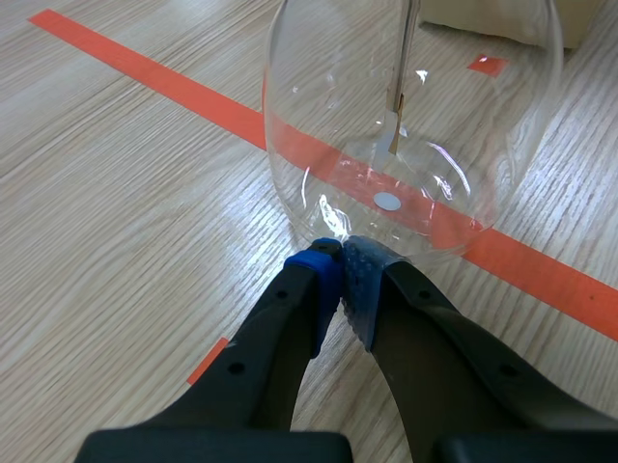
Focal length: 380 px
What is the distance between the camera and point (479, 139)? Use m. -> 0.186m
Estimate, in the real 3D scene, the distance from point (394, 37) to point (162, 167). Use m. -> 0.166m
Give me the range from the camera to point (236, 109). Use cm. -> 21.8cm
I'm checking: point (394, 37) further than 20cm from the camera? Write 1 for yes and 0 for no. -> 1
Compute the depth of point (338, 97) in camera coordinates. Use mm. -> 214mm
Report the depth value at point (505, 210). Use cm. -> 16.3cm
